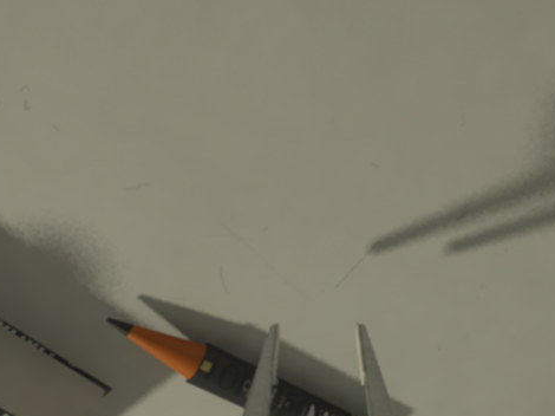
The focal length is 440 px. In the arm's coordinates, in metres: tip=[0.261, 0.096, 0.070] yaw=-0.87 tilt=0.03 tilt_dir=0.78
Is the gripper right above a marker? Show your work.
Marker: at (236, 384)
Spot straight below the gripper: (317, 283)
Gap right in the picture ≈ -0.032 m
Gap up in the picture ≈ -0.037 m
Picture right, in the arm's axes = (cos(yaw), sin(yaw)) = (cos(-0.87), sin(-0.87)) = (0.645, -0.764)
Picture up, in the arm's axes = (-sin(yaw), cos(yaw)) = (0.764, 0.645)
Move = gap right * picture right + gap up * picture up = -0.032 * (0.645, -0.764) + (-0.037) * (0.764, 0.645) = (-0.049, 0.001) m
Target = tip + move = (0.261, 0.096) + (-0.049, 0.001) = (0.212, 0.097) m
Distance to move = sqrt((-0.049)^2 + 0.001^2) = 0.049 m
Lined up (within 0.02 m)? 0.049 >= 0.02, so no
